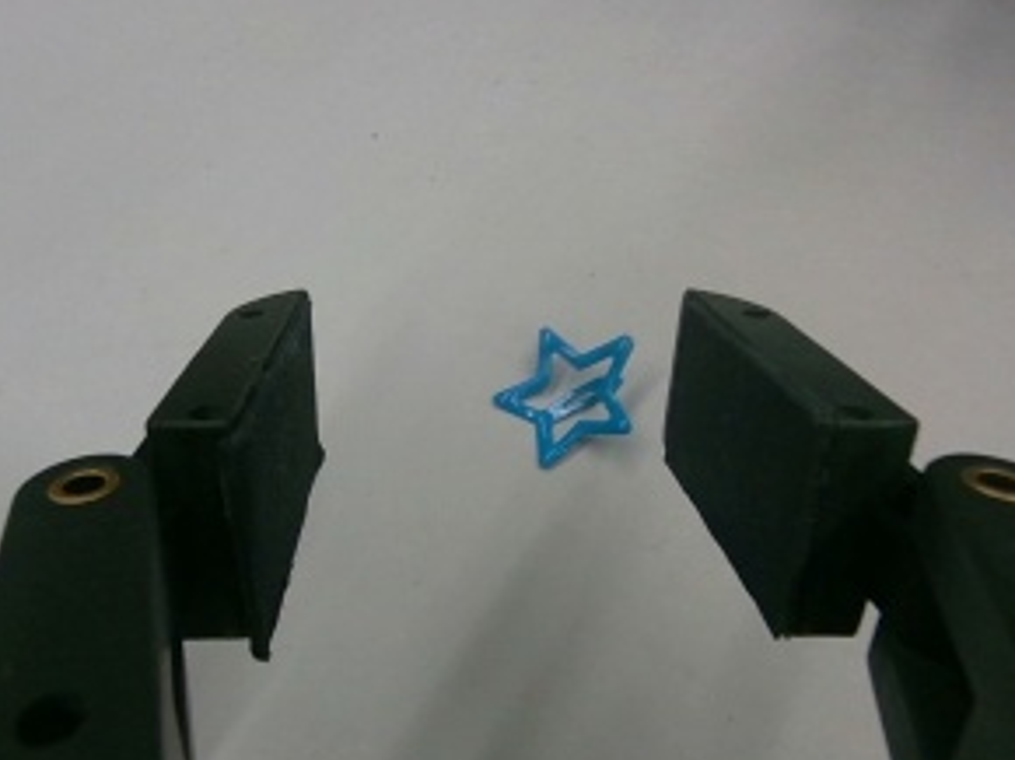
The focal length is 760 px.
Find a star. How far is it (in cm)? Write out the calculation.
Pixel: (593, 394)
Edge pixels: (495, 397), (617, 397)
Apparent size = 617 - 495 = 122 px
Actual size ≈ 2.7 cm
Distance = focal length × actual size / apparent size = 760 × 2.7 / 122 = 16.8 cm
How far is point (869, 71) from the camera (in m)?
0.222
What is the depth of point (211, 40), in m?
0.274
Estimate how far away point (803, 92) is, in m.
0.220
